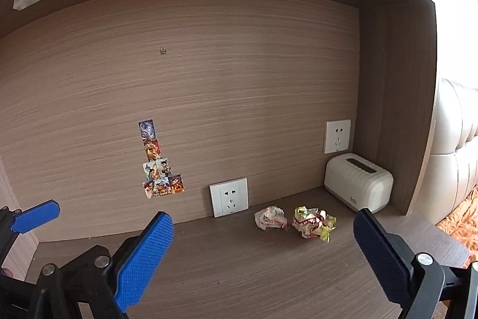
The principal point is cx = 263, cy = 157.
### The camera defines the axes x forward, y left, z up. What's the position of the white wall socket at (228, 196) relative to it in inches?
19.3, 3.1, -3.9

